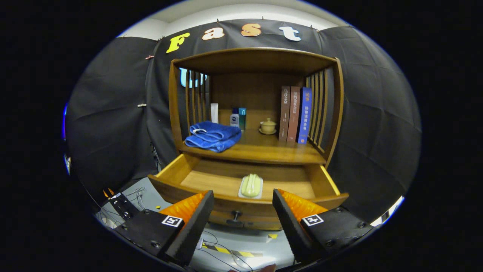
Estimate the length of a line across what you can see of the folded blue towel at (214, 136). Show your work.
Real size ~ 19.6 cm
Edges: (190, 131), (237, 142)
Size in the image = sqrt((237 - 190)**2 + (142 - 131)**2) = 48 px
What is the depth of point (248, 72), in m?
0.572
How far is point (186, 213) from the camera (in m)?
0.080
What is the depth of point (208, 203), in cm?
11.4
